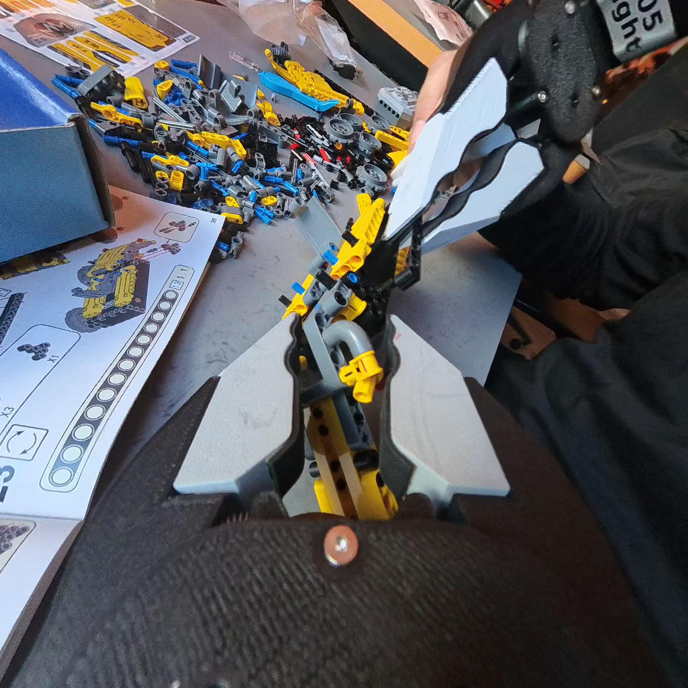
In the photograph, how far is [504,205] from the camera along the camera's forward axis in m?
0.164

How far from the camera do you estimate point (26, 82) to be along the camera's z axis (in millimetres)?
122

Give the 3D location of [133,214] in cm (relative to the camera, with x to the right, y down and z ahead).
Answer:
(-13.4, -8.2, 18.4)

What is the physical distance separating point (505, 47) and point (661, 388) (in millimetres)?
241

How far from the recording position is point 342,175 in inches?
12.19

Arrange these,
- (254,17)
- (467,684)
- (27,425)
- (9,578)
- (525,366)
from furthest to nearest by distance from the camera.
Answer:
(254,17) > (525,366) > (27,425) > (9,578) > (467,684)

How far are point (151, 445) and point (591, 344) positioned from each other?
13.83 inches

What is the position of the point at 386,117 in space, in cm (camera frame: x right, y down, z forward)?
(6.5, -34.7, 44.2)

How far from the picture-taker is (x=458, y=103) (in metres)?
0.143

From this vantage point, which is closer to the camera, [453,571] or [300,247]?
[453,571]

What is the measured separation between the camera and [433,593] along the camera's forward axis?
0.044 meters

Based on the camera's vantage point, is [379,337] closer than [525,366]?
Yes

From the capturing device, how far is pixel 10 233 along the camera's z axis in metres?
0.128

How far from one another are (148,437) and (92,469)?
0.076 feet

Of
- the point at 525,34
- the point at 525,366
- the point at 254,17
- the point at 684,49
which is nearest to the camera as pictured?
the point at 525,34

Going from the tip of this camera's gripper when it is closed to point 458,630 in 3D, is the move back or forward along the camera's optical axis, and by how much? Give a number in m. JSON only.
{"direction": "back", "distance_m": 0.111}

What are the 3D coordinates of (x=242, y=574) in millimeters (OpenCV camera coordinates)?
(-16, 37, 46)

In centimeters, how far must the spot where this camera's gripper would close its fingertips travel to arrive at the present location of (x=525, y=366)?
25.5

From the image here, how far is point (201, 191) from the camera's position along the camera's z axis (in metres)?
0.214

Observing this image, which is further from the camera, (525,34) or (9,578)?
(525,34)

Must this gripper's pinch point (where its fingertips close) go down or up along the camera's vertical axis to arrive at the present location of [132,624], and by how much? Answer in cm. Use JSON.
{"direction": "down", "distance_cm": 5.5}

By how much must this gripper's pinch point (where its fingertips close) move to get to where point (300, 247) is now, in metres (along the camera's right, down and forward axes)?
(-0.035, -0.064, 0.084)

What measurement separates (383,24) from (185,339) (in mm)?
733

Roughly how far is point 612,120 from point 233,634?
1.519 m

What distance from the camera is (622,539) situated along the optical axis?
186mm

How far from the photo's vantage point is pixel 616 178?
826 mm

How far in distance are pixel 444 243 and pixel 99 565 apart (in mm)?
178
